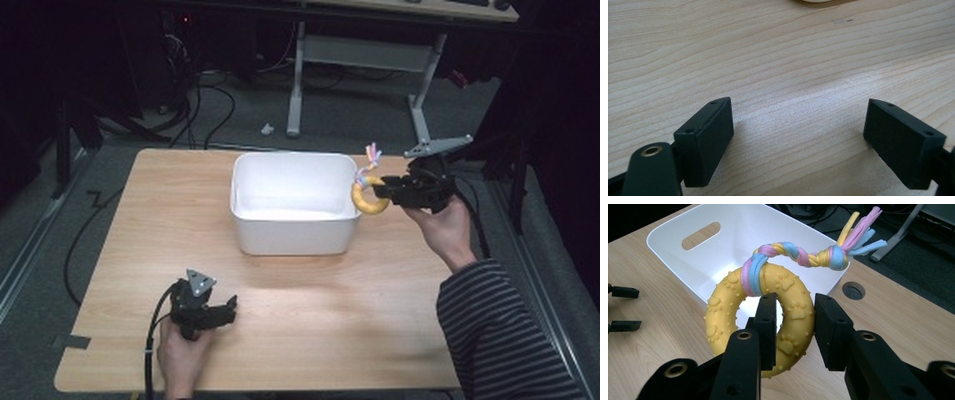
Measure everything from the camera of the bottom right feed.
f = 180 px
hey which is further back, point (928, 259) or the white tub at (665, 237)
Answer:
point (928, 259)
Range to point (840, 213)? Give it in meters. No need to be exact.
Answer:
1.55 meters
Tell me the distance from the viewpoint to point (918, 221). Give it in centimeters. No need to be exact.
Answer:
152 centimeters
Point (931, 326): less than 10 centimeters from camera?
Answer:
no
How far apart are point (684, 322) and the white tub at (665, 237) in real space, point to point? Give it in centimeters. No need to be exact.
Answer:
16 centimeters
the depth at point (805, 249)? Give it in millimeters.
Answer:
301 millimeters
